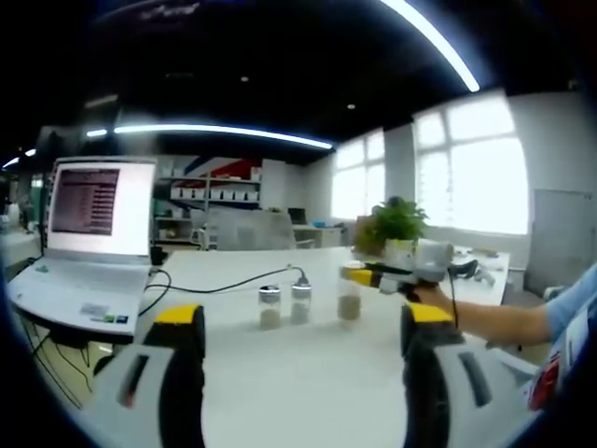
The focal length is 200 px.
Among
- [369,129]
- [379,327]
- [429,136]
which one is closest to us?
[379,327]

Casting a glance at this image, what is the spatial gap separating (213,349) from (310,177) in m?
5.432

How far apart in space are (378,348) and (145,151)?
19.180ft

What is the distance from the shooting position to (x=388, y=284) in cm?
30.2

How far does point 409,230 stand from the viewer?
995mm

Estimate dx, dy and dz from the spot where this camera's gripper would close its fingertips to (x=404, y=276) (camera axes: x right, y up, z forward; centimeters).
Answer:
(18.4, -4.9, 18.4)

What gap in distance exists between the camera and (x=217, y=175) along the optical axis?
4.723 meters

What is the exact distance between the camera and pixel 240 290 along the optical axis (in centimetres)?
56.3

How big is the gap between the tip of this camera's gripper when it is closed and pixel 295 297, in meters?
0.301

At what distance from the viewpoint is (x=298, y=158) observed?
557.2 cm

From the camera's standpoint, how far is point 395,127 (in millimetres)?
2775

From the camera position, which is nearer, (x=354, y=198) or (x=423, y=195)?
(x=423, y=195)

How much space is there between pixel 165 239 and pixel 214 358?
16.859 ft

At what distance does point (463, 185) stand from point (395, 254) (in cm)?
184.6

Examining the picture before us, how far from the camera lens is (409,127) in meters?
2.487

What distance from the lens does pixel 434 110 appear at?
80.47 inches

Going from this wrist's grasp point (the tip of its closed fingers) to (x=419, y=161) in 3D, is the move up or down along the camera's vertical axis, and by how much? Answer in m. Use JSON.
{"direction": "up", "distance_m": 0.953}

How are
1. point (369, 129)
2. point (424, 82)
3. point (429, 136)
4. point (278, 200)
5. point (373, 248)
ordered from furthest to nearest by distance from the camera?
1. point (278, 200)
2. point (369, 129)
3. point (429, 136)
4. point (424, 82)
5. point (373, 248)

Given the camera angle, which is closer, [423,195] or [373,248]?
[373,248]

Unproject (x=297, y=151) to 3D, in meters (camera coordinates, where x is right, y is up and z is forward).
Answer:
(-0.183, 2.019, 5.378)

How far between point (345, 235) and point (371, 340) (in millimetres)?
3419

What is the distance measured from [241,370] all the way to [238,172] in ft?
17.175

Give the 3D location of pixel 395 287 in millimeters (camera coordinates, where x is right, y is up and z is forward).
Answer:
(157, -112, 295)

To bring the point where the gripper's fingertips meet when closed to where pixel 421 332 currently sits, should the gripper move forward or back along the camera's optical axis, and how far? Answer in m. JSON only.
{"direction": "back", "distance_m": 0.058}

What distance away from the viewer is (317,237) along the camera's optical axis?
3.335 meters

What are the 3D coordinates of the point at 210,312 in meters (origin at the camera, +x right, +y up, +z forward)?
(-0.228, -0.222, 0.402)

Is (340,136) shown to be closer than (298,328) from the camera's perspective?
No
